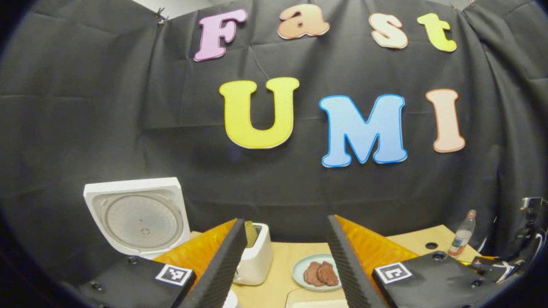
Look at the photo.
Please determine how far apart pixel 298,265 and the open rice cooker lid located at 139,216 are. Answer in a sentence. Taking depth into account, pixel 298,265 and the open rice cooker lid located at 139,216 are 21.5 inches apart.
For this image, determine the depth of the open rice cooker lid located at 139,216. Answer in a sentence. In camera coordinates, the open rice cooker lid located at 139,216 has a depth of 16.0 inches.
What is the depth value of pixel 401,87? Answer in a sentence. The distance from the camera to pixel 401,87 is 27.0 inches.
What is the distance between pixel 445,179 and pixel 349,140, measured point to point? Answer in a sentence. As the crow flies, pixel 445,179 to pixel 349,140 is 20.9 inches.
